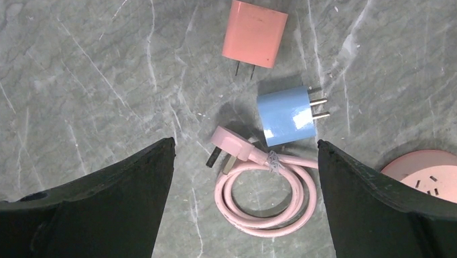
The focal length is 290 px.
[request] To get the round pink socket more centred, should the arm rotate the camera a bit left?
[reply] no
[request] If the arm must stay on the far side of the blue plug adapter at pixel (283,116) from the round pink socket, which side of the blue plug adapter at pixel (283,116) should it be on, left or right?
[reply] left
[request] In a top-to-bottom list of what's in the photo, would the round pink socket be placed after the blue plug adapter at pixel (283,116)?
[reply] yes
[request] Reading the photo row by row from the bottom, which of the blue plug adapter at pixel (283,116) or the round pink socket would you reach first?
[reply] the round pink socket
